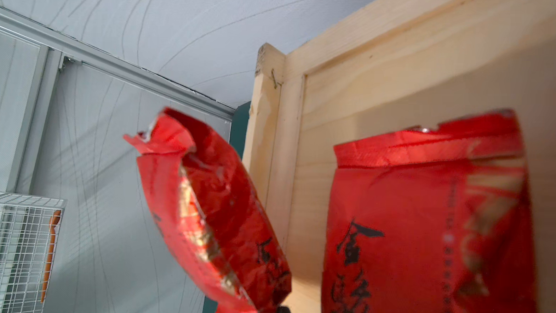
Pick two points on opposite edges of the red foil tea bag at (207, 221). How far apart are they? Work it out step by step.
True span: about 3.4 cm
Edge pixels: (166, 243), (256, 196)
Span in the image = sqrt((256 - 166)^2 + (243 - 196)^2) = 102 px
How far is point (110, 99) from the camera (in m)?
0.531
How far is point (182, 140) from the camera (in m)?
0.071
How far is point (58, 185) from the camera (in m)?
0.485
